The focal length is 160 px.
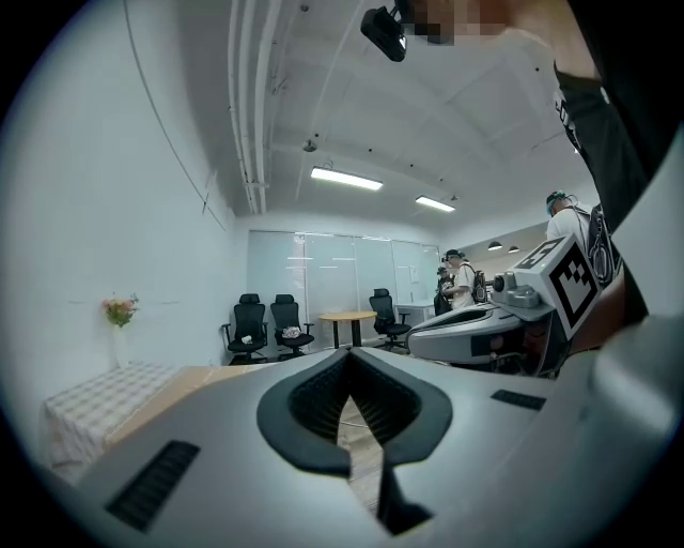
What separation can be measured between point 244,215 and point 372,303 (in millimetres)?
2983

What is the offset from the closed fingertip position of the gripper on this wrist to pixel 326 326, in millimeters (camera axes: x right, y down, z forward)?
(-352, 1058, 3008)

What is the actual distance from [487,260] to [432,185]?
2.720 m

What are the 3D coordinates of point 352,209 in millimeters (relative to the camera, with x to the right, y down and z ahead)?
(195, -1442, 3593)

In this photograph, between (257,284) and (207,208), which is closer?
(207,208)

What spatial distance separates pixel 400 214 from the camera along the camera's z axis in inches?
163.21

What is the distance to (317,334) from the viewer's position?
302.8cm

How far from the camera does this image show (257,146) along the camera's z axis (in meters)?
1.409

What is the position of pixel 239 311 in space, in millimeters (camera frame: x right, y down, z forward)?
(-1717, 672, 2365)

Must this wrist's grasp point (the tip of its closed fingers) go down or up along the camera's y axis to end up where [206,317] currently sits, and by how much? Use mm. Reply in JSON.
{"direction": "down", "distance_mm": 467}

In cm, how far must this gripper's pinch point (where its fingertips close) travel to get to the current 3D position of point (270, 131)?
211.8

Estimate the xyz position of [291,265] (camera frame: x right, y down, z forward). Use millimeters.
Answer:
(-1005, -105, 3004)

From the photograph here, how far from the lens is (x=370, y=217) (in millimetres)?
3761

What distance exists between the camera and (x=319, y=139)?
6.583 ft

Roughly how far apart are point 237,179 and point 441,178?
12.747 ft

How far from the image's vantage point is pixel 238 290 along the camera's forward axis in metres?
2.537

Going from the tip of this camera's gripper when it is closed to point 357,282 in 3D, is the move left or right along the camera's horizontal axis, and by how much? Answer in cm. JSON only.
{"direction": "right", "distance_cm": 29.1}

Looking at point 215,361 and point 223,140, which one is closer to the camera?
point 223,140

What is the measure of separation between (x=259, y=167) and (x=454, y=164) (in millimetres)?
3395

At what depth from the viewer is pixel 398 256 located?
3.965m

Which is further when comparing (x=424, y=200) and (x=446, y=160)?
(x=424, y=200)

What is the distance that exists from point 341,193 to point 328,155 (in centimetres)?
123.8

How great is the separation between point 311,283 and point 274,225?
1.346m

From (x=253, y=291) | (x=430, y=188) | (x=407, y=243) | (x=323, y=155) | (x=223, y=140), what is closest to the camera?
(x=223, y=140)

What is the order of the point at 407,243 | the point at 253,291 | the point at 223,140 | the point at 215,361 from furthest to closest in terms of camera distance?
the point at 407,243, the point at 253,291, the point at 215,361, the point at 223,140

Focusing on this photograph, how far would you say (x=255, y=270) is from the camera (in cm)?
274.8

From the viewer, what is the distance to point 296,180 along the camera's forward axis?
2.935m
